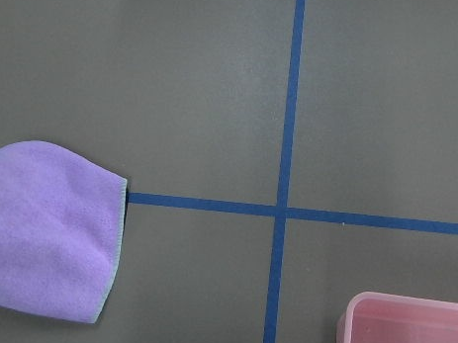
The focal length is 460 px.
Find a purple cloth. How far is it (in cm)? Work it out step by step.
Position in the image: (42, 217)
Edges: (23, 310), (56, 146)
Apparent size = √((56 - 23)² + (310 - 146)²) = 167 px
Physical size ≈ 14.7 cm
Distance from the camera = focal length × physical size / apparent size = 460 × 14.7 / 167 = 40.5 cm
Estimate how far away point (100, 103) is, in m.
0.461
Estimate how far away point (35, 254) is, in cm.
37.5
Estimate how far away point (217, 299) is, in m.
0.394
